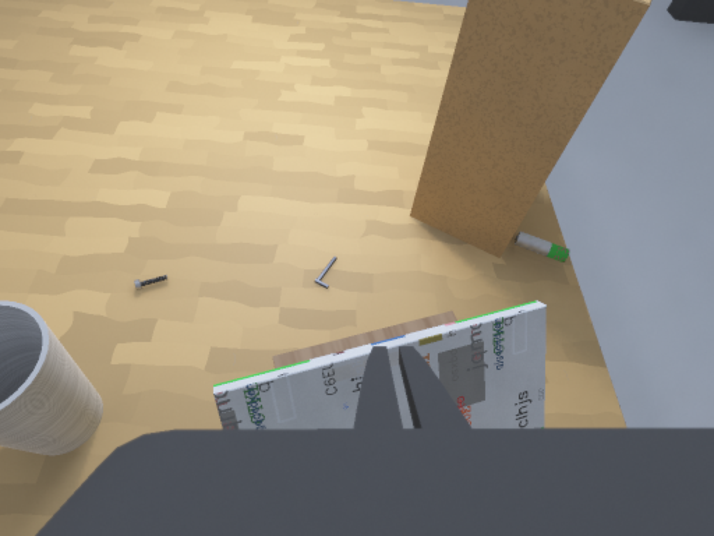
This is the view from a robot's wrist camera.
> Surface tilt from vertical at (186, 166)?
90°.
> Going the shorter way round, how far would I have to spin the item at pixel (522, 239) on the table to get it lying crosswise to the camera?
24°.
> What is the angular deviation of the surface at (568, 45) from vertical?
0°.
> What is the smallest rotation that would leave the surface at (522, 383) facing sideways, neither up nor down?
38°.
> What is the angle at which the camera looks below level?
55°.
